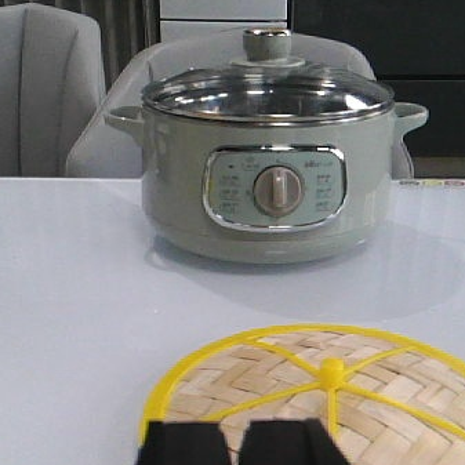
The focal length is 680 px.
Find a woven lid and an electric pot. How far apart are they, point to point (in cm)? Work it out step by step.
Woven lid: at (422, 427), depth ≈ 36.1 cm
Electric pot: at (266, 148), depth ≈ 54.9 cm
Difference in the image plane ≈ 20.0 cm
Depth difference = 54.9 − 36.1 = 18.8 cm
Straight-line distance = √(difference in the image plane² + depth difference²) = √(20.0² + 18.8²) = 27.4 cm
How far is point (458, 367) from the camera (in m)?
0.435
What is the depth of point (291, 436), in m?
0.110
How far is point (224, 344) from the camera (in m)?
0.465
